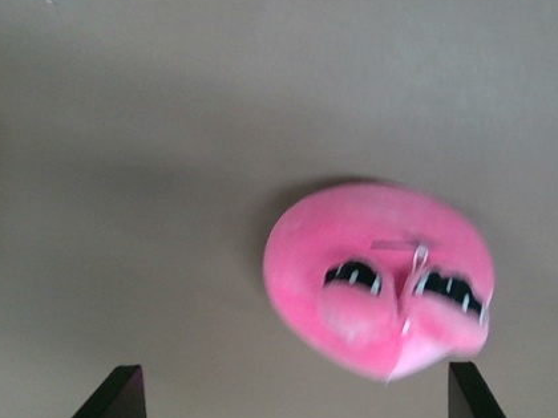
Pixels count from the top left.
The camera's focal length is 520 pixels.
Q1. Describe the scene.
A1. A pink, rounded plush object with two black openings edged with white tooth-like shapes lies on a plain grey-beige surface. Two dark gripper fingertips show at the bottom edge of the view. The rest of the surface is mostly empty, with soft shadows on the left.

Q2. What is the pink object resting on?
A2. The pink plush object is on a plain grey-beige surface.

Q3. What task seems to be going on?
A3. The gripper seems to be positioned to pick up a pink plush object.

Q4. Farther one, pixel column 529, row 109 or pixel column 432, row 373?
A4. My answer is pixel column 432, row 373.

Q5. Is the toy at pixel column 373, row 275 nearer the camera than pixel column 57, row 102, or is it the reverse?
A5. That would be the toy at pixel column 373, row 275.

